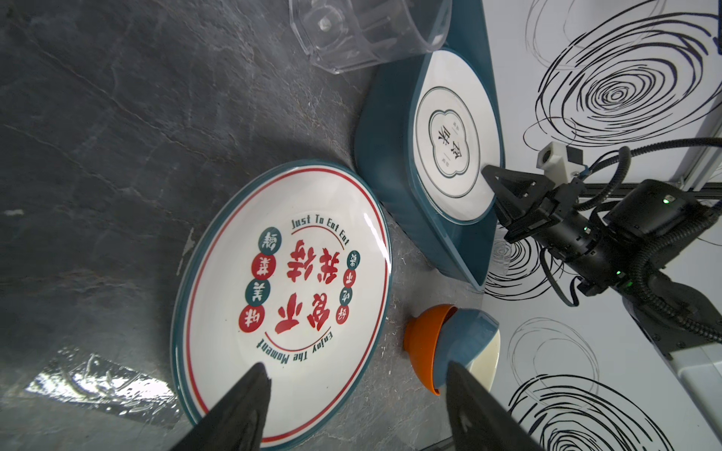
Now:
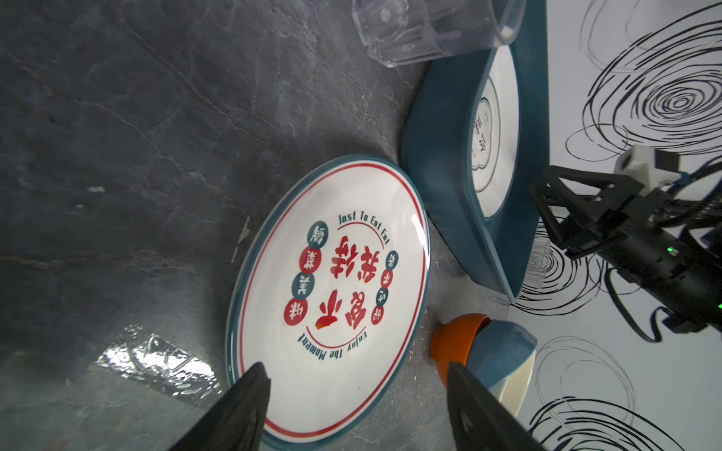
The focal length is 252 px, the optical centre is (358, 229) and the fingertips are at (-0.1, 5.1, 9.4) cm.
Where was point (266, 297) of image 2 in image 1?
[216, 307]
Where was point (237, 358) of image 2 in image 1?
[185, 371]
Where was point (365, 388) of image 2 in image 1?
[334, 387]
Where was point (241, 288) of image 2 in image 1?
[183, 300]
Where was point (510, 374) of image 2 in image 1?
[475, 357]
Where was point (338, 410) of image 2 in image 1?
[305, 411]
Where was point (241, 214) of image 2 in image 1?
[183, 226]
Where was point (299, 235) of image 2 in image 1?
[249, 242]
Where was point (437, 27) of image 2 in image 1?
[371, 36]
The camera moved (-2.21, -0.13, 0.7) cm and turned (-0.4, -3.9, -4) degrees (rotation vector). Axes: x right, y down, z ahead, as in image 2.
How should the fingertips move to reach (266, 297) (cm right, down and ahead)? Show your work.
Same point in image 1: (216, 307)
Lens distortion: small
Without the rotation = (216, 307) rotated by (0.4, 3.9, 4) degrees = (233, 293)
Disparity in x = 233 - 266 = -33 px
Pixels from centre = 233 - 358 = -125 px
Depth = (focal length * move right - pixels from centre * move ahead) / disparity = (252 * (-2.21) - (-125) * 0.7) / (-33) = (-556.92 - (-87.5)) / (-33) = -469.42 / (-33) = 14.2 cm
Right of the camera ~ -5.2 cm
Down from the camera ~ 3.6 cm
Offset = (right, down, depth) - fingertips = (-5.2, 3.6, 14.2) - (-0.1, 5.1, 9.4) = (-5.1, -1.5, 4.8) cm
Between the fingers? no
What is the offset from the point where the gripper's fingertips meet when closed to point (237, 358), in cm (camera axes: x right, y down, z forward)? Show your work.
Same point in image 1: (185, 371)
Lens distortion: small
Without the rotation = (185, 371) rotated by (0.4, 3.9, 4) degrees = (201, 351)
Disparity in x = 201 - 237 = -36 px
Pixels from centre = 201 - 358 = -157 px
Depth = (focal length * move right - pixels from centre * move ahead) / disparity = (252 * (-2.21) - (-157) * 0.7) / (-36) = (-556.92 - (-109.9)) / (-36) = -447.02 / (-36) = 12.4 cm
Right of the camera ~ -6.0 cm
Down from the camera ~ 5.9 cm
Offset = (right, down, depth) - fingertips = (-6.0, 5.9, 12.4) - (-0.1, 5.1, 9.4) = (-5.9, 0.8, 3.0) cm
Between the fingers? no
